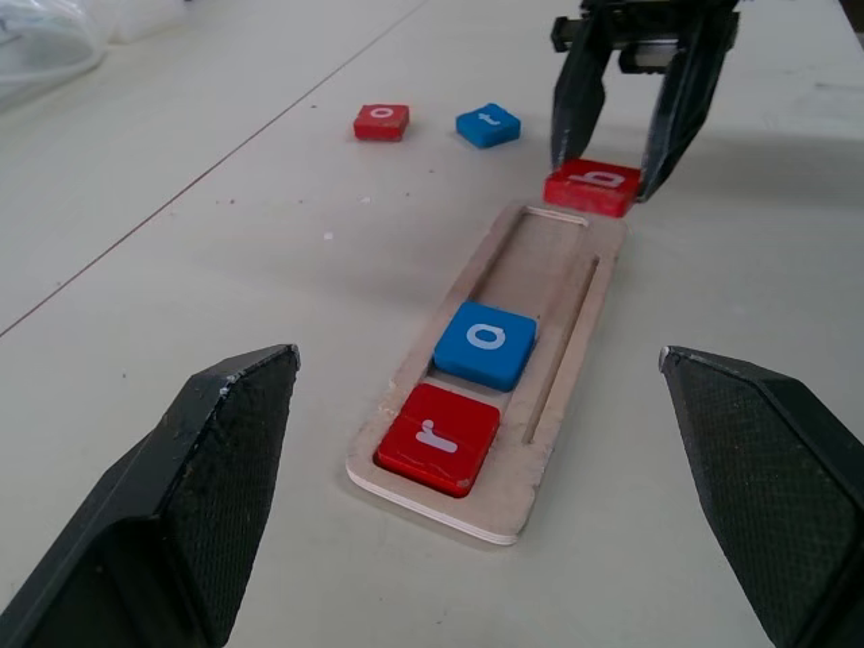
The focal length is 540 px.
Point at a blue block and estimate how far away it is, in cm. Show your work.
Pixel: (483, 344)
Edges: (445, 331), (527, 358)
Span in the image = √((527 - 445)² + (358 - 331)²) = 86 px
Actual span ≈ 3.3 cm
Distance = focal length · actual span / span in the image = 540 · 3.3 / 86 = 20.7 cm
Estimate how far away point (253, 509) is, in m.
0.079
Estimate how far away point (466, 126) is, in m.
0.331
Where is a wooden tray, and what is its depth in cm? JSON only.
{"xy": [542, 266], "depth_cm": 24.2}
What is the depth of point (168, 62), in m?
0.452
